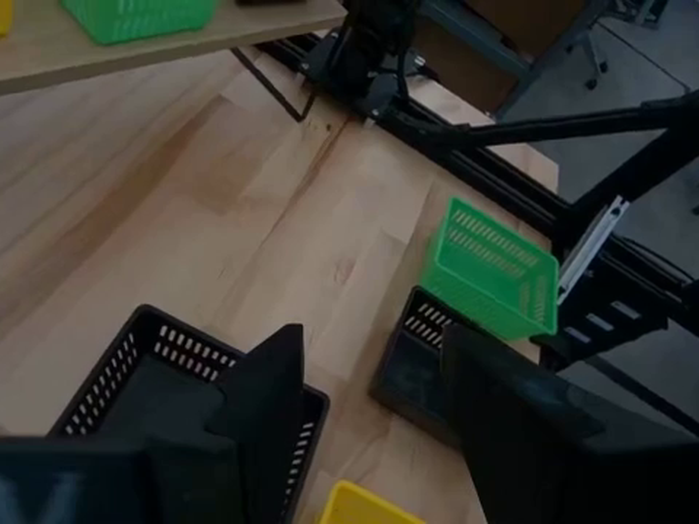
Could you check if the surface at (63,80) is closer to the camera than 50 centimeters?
yes
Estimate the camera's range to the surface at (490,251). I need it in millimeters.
571
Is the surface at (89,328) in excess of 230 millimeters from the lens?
yes
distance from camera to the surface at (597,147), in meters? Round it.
2.86
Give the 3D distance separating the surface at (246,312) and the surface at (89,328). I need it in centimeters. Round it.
13
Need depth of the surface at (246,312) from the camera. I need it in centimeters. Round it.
42
